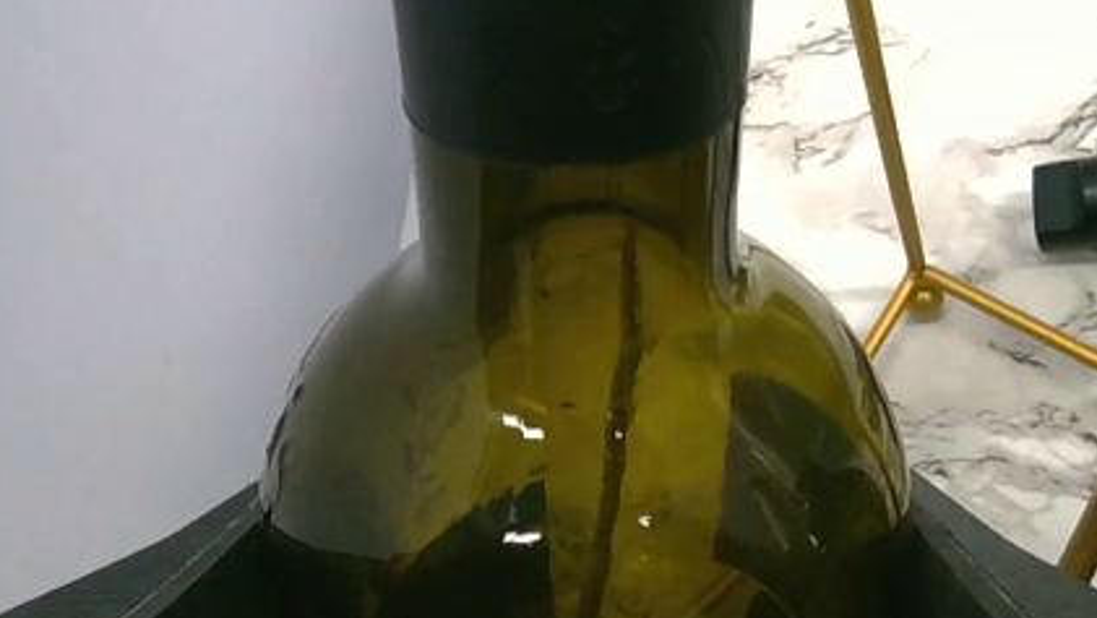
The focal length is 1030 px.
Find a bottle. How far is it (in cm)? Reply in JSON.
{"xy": [582, 475], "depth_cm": 9.0}
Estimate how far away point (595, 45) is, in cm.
7.3
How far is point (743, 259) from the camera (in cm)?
10.6
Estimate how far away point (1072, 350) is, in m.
0.283
